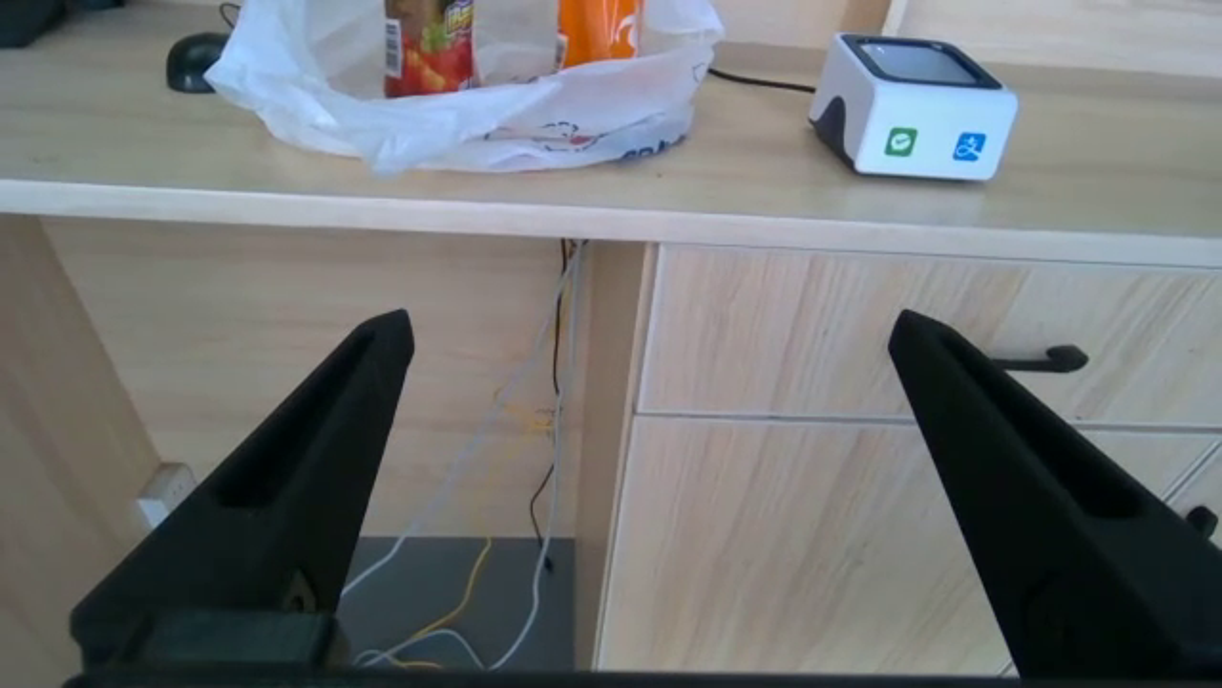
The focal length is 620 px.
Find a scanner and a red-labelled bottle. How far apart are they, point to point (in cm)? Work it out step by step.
Scanner: pixel (913, 111), depth ~ 38.5 cm
Red-labelled bottle: pixel (428, 35), depth ~ 37.7 cm
Offset across the image ~ 30.3 cm
Depth offset = 38.5 - 37.7 = 0.8 cm
Straight-line distance = sqrt(offset across the image**2 + depth offset**2) = sqrt(30.3**2 + 0.8**2) = 30.3 cm
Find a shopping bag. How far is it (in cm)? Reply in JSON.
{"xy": [478, 111], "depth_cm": 30.6}
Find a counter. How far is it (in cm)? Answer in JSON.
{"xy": [231, 192], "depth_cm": 34.0}
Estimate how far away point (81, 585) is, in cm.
93.7
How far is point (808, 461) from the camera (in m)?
0.494
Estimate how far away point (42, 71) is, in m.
0.471
